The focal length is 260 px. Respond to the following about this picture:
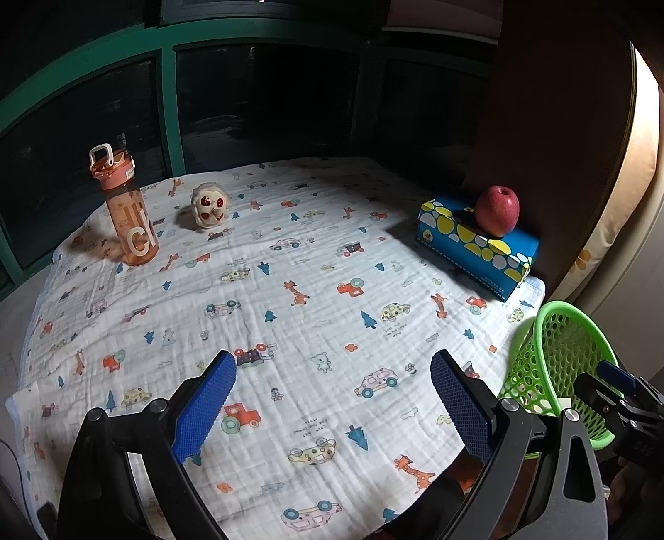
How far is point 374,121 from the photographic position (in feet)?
2.534

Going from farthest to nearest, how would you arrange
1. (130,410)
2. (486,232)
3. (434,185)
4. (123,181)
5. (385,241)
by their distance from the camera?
(434,185)
(385,241)
(486,232)
(123,181)
(130,410)

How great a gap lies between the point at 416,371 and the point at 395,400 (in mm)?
49

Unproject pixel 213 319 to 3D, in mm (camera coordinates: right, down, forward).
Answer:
(-163, 51, 323)

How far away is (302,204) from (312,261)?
0.202 meters

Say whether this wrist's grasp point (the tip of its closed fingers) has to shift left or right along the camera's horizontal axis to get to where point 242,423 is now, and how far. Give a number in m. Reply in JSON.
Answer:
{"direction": "left", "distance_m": 0.094}

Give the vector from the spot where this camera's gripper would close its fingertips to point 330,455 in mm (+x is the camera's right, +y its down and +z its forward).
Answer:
(-1, 138, 84)

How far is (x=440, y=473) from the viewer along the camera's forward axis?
19.4cm

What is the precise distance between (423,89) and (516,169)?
0.414m

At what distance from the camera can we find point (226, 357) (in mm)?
105

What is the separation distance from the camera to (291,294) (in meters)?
0.369

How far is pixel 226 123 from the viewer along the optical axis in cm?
53.8

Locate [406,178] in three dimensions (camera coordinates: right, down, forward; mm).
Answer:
(243, -335, 748)

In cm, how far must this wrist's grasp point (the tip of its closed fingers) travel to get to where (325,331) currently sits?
20.1

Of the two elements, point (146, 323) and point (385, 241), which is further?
point (385, 241)

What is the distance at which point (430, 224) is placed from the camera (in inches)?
17.12

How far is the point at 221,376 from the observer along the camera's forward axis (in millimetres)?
98

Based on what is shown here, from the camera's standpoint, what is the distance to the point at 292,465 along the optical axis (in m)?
0.204

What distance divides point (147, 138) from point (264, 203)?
36.1cm

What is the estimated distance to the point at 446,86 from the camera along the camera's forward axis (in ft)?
1.660

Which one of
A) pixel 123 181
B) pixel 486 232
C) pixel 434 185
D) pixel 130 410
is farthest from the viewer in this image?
pixel 434 185

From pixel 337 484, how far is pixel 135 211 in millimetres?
486

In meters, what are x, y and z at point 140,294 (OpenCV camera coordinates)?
(-0.316, 0.020, 0.336)

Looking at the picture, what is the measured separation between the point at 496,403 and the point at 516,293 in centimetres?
44.4

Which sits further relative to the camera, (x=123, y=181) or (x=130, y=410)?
(x=123, y=181)

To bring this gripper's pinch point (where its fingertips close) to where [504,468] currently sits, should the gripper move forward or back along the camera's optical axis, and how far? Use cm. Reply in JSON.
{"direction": "back", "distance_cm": 9.0}

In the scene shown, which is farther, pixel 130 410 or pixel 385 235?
pixel 385 235
